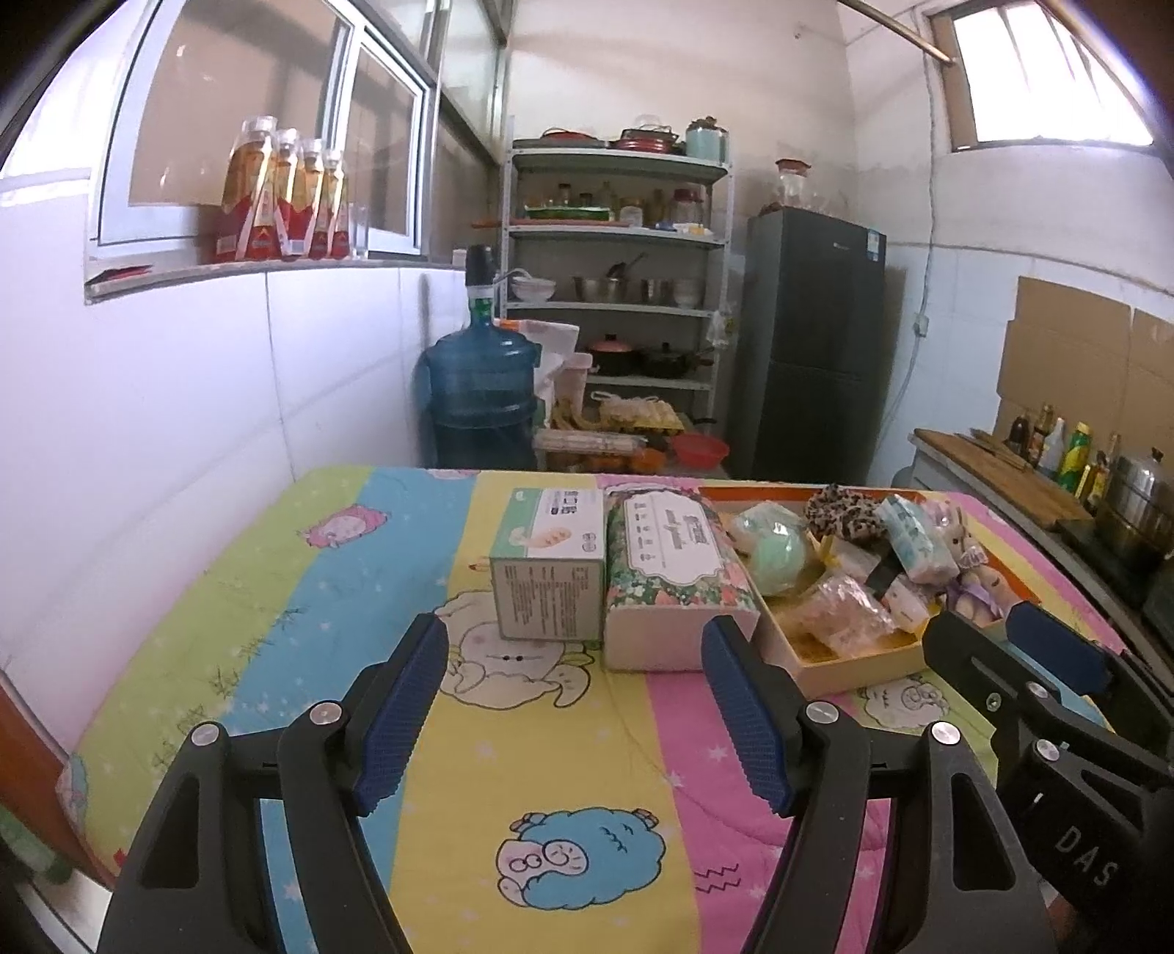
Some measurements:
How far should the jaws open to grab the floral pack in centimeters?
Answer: approx. 8.3 cm
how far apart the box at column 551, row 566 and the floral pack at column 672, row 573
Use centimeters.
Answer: approx. 6.8 cm
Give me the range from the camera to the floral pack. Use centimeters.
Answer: approx. 25.1 cm
